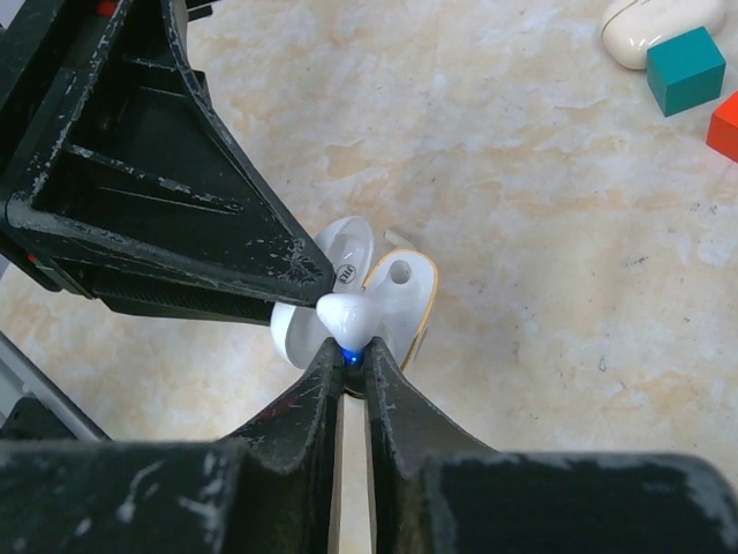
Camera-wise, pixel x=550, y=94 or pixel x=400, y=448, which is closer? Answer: Pixel x=400, y=448.
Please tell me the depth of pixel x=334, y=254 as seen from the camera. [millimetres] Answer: 161 mm.
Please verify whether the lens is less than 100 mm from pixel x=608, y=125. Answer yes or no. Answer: No.
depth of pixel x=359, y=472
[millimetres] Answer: 259 mm.
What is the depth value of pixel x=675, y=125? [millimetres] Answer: 248 mm.
